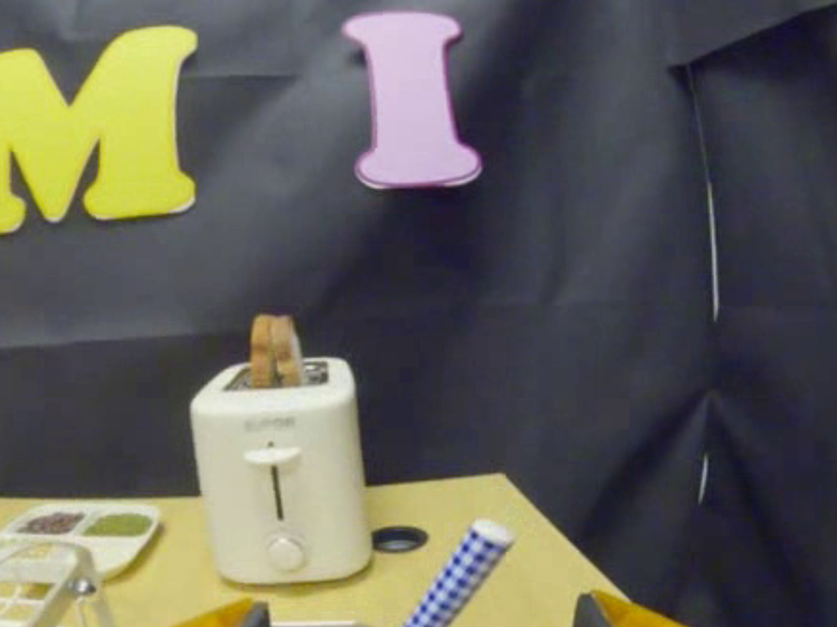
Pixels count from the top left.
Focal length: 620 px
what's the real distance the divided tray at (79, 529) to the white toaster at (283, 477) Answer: A string stretched from the divided tray at (79, 529) to the white toaster at (283, 477) would measure 28.0 cm.
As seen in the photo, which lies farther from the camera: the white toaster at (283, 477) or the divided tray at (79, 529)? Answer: Comparing the divided tray at (79, 529) and the white toaster at (283, 477), the more distant object is the divided tray.
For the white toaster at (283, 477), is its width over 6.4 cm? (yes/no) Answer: yes
